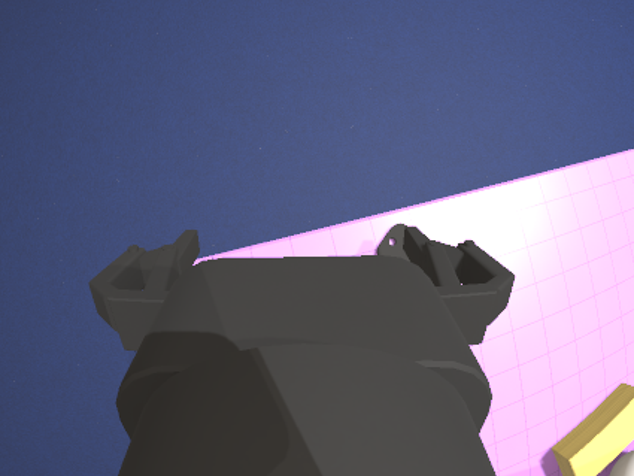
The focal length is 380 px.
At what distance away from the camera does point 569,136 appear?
896mm

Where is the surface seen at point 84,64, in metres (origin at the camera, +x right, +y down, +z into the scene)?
(-0.743, -0.550, 0.953)

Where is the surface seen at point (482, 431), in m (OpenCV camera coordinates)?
(0.097, 0.114, 0.186)

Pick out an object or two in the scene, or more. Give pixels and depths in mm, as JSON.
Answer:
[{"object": "block", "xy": [601, 434], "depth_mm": 160}]

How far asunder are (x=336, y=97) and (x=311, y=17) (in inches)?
11.03

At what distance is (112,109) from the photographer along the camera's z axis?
93.1 centimetres

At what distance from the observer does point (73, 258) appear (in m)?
0.886

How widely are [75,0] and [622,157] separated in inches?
62.47

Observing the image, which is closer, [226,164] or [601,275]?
[601,275]

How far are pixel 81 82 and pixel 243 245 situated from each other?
2.478 ft

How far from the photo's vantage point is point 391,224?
0.200 metres

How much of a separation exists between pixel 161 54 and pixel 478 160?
93.3 centimetres

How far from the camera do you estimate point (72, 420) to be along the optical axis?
0.837m

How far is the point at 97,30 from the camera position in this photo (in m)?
0.968

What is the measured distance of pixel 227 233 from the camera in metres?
0.885

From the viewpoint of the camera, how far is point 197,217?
0.891 metres
